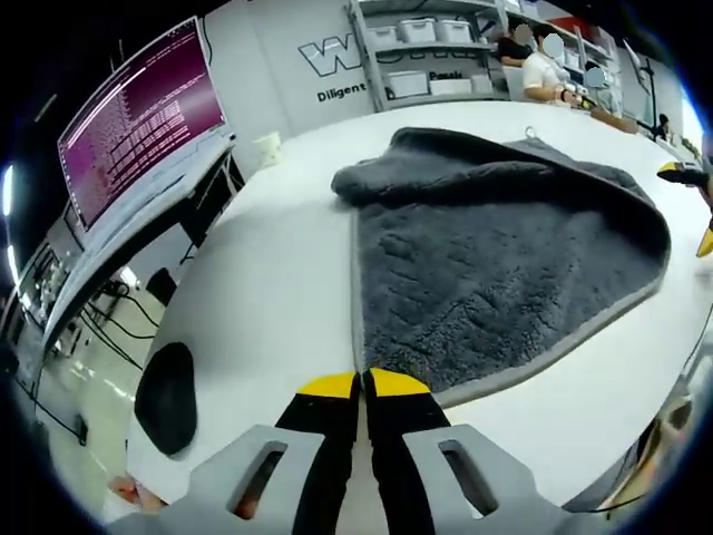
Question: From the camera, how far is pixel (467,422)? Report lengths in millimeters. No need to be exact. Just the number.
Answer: 89

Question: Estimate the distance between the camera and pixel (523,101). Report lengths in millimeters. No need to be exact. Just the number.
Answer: 1102

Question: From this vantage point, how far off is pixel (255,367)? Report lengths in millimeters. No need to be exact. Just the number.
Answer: 143

